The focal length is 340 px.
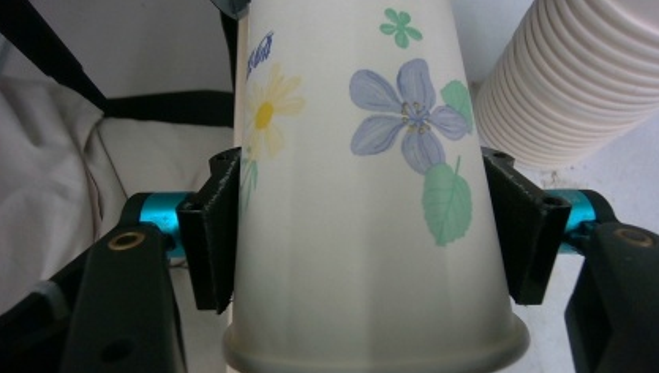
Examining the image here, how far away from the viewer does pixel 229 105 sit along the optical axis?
45.0 centimetres

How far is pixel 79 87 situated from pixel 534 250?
0.620 m

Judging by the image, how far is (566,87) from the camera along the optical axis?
141mm

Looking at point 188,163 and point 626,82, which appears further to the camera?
point 188,163

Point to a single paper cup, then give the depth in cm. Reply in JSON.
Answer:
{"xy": [367, 195], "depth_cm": 5.5}

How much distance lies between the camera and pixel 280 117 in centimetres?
6.2

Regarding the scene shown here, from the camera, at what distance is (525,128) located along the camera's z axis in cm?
17.3

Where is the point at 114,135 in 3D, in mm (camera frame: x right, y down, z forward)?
(-238, -57, 378)

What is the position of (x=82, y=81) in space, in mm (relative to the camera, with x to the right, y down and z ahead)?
(-363, -155, 503)

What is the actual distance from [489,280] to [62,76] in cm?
60.9

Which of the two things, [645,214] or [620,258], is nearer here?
[620,258]

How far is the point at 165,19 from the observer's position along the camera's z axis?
109.6cm

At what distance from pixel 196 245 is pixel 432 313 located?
44 mm

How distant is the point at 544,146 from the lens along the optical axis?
0.176 m

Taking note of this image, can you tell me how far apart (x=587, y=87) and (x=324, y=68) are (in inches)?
5.06

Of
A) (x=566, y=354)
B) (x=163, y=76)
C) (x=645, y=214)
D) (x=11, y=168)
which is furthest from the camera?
(x=163, y=76)

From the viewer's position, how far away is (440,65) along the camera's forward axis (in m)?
0.065

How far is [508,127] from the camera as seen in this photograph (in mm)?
182
